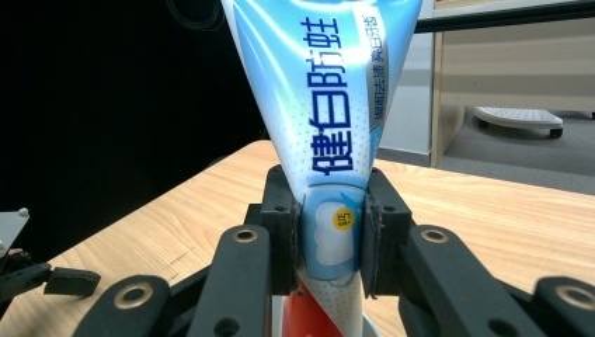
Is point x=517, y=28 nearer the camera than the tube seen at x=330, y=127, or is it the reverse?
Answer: the tube seen at x=330, y=127
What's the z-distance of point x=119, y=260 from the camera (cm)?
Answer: ~34.3 centimeters
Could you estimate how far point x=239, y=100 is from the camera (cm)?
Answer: ~168.8 centimeters
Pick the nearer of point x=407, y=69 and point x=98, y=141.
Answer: point x=98, y=141
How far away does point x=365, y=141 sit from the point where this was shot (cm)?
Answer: ~8.3 centimeters
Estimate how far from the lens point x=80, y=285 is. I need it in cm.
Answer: ~29.4 centimeters
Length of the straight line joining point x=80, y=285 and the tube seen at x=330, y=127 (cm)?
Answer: ~33.1 centimeters
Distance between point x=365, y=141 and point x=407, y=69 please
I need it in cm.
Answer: ~141.8 centimeters
